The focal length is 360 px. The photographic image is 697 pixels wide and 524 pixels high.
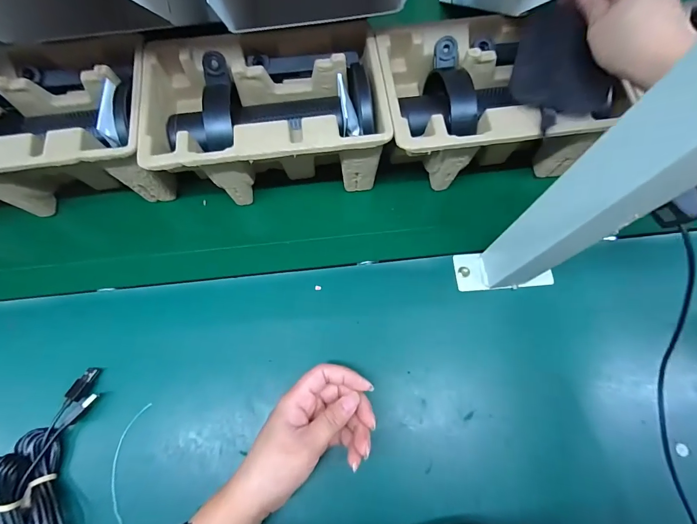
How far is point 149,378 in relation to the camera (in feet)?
1.152

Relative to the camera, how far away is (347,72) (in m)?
0.360

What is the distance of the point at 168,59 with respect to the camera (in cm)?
35.5

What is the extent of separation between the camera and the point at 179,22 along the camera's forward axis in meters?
0.316

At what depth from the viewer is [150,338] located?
1.200 feet

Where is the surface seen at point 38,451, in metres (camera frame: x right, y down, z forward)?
(-0.271, 0.166, 0.316)

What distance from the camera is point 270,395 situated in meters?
0.346

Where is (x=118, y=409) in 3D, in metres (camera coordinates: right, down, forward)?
(-0.217, 0.138, 0.339)

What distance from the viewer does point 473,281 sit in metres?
0.372

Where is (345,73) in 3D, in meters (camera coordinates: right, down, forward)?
(-0.003, -0.189, 0.355)

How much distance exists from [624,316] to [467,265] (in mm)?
167

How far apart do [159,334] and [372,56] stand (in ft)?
1.141

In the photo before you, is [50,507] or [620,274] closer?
[50,507]

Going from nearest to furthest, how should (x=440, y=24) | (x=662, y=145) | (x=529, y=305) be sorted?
1. (x=662, y=145)
2. (x=440, y=24)
3. (x=529, y=305)

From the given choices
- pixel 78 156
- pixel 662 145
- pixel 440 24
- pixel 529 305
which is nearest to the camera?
pixel 662 145

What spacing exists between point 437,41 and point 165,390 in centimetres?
43.3

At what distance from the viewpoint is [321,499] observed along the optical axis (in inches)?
12.52

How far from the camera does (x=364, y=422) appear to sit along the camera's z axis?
30.5 cm

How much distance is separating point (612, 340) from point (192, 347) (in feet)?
1.403

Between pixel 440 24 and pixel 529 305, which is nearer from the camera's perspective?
pixel 440 24

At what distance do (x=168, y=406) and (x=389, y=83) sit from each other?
1.211ft

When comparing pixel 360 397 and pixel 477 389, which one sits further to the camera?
pixel 477 389

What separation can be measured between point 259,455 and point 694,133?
0.316m
